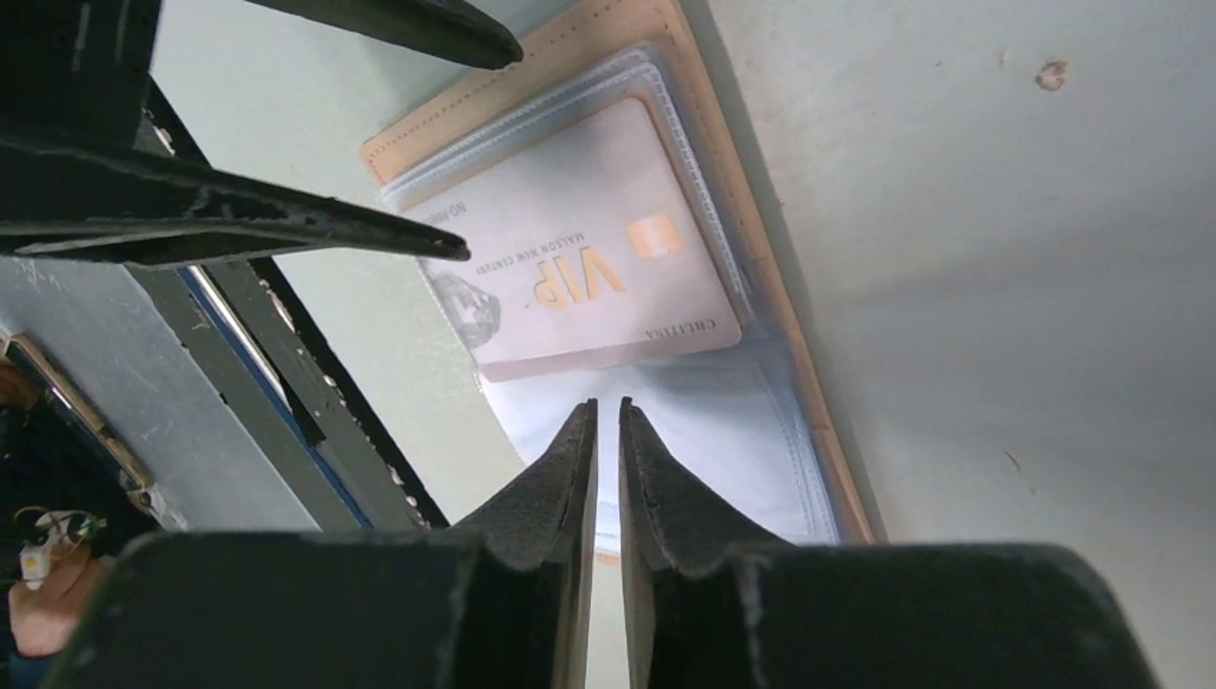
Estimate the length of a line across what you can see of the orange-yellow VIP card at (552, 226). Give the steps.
Physical span ~ 5.6 cm
Endpoints: (520, 151), (611, 364)
Apparent span = sqrt((611 - 520)**2 + (364 - 151)**2) = 232 px
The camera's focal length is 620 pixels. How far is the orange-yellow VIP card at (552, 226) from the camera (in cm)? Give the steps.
Depth = focal length * physical span / apparent span = 620 * 5.6 / 232 = 15.0 cm
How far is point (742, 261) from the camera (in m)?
0.129
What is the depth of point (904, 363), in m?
0.126
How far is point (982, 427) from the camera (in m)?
0.125
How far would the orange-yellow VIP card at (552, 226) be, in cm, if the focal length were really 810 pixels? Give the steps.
Depth = focal length * physical span / apparent span = 810 * 5.6 / 232 = 19.6 cm
